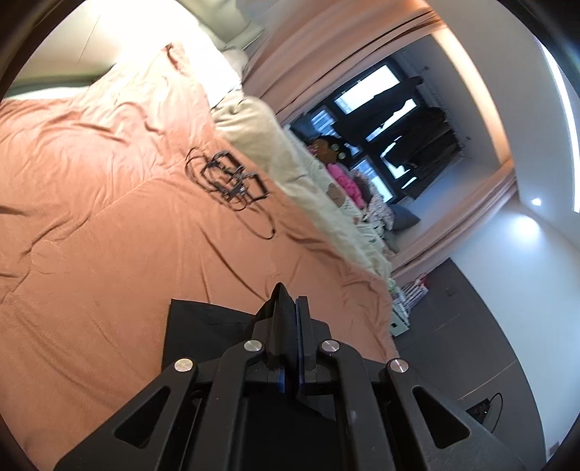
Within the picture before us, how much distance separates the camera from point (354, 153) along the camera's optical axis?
91.70 inches

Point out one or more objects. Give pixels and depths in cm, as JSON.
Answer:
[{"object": "orange bedspread", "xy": [109, 217], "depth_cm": 28.2}, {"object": "black garment", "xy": [203, 326], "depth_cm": 30.7}, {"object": "cream blanket", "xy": [290, 167], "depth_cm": 105.9}]

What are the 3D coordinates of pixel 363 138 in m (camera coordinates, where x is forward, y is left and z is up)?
(1.803, -0.678, 0.980)

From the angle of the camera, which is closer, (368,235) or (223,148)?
(223,148)

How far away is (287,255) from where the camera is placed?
28.80 inches

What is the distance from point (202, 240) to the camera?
0.457 m

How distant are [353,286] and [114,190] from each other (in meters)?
0.942

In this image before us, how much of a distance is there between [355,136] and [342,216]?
38.61 inches

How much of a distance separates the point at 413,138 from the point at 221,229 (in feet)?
6.327

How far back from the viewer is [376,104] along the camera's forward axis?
1.481 m

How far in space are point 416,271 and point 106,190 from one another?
214.7cm

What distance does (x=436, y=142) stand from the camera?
1.610 meters

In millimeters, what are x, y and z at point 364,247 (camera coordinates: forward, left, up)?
(1262, -436, -15)

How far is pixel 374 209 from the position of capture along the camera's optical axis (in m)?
1.806

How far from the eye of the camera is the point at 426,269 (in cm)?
181.5

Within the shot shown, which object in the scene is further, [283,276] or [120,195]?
[283,276]

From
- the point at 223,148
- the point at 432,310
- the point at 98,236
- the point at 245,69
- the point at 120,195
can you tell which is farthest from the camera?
the point at 432,310

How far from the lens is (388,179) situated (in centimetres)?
243.6
